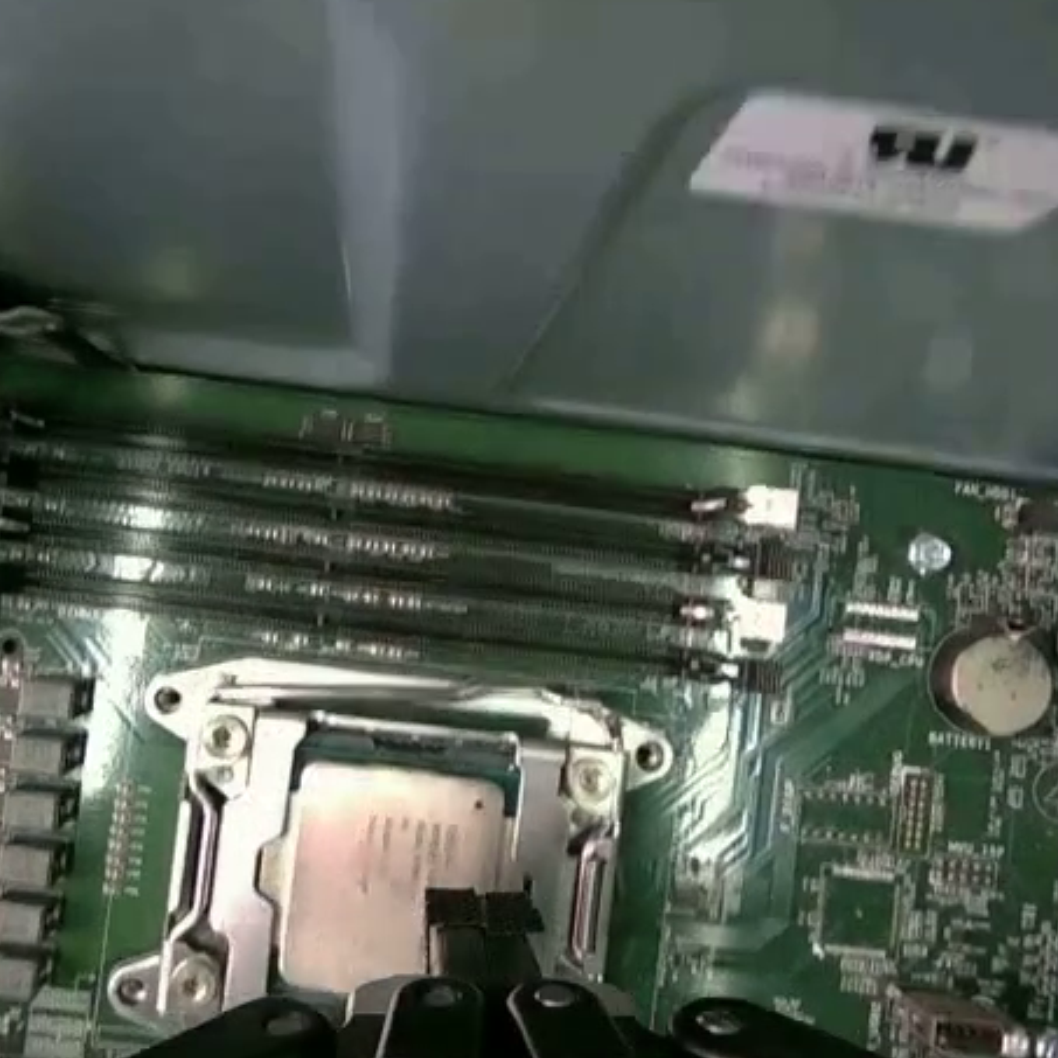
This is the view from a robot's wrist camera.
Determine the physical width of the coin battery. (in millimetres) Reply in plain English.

For the coin battery, the width is 23 millimetres.

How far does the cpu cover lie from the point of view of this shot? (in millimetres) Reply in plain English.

The scene depth at the cpu cover is 173 millimetres.

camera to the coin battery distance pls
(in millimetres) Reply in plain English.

Measured from the camera, the coin battery is 178 millimetres away.

